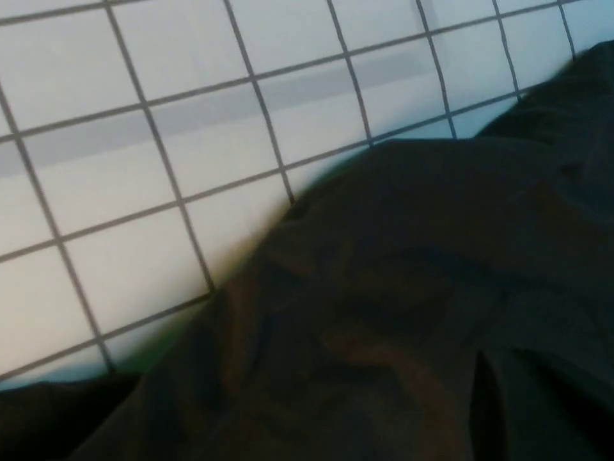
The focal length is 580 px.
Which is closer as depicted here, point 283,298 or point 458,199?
point 283,298

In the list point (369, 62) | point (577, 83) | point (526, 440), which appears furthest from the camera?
point (577, 83)

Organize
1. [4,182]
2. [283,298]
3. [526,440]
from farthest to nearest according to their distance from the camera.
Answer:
[283,298], [4,182], [526,440]

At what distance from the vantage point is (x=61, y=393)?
201 millimetres

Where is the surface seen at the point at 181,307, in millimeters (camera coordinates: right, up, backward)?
(-49, -30, -226)

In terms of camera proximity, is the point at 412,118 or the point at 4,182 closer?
the point at 4,182

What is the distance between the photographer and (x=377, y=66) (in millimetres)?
265

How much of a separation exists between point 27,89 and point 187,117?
57 mm

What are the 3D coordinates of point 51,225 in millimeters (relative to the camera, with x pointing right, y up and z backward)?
(-92, 2, -208)

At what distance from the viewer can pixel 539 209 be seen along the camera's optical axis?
0.926ft

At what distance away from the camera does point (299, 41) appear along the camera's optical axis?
9.81 inches

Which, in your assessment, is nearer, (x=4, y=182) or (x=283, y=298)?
(x=4, y=182)

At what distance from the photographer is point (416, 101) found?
27.3cm

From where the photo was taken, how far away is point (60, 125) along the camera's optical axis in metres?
0.210

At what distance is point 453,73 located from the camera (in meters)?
0.282

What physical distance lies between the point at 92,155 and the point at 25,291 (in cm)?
5.4

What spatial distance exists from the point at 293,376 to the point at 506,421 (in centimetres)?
14.3

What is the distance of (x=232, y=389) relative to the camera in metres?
0.214

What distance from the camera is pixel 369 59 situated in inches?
10.36

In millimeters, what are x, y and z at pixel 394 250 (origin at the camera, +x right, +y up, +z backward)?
(38, -9, -251)

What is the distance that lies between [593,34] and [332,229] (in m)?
0.200

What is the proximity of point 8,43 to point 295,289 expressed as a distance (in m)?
0.137

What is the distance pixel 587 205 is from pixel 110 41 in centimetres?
23.7
